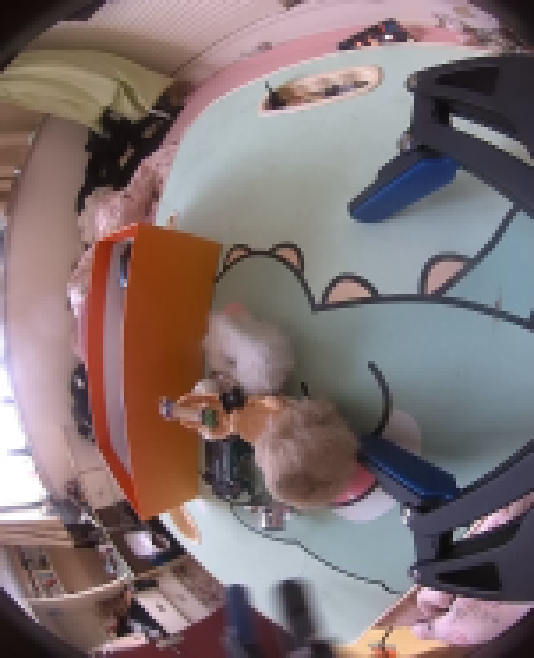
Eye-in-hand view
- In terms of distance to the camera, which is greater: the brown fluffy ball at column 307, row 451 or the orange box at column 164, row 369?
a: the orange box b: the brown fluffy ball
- a
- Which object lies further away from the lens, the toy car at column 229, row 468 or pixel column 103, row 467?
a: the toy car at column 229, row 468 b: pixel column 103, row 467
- b
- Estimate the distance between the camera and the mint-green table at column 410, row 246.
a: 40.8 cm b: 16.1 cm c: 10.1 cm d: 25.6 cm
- c
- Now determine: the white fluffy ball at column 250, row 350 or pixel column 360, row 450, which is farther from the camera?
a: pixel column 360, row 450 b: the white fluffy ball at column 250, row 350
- b
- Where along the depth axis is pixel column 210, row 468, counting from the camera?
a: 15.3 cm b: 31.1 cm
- a
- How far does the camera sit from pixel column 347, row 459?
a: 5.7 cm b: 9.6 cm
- b
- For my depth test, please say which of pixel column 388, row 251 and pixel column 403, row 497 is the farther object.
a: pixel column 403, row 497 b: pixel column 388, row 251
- b
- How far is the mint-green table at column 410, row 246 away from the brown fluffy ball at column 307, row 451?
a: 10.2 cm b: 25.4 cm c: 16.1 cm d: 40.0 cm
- a
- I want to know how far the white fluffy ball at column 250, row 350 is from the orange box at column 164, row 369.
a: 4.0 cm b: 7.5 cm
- b
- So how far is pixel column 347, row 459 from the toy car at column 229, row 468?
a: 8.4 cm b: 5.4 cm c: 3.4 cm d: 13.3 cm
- a
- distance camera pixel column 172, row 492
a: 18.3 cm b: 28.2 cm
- a
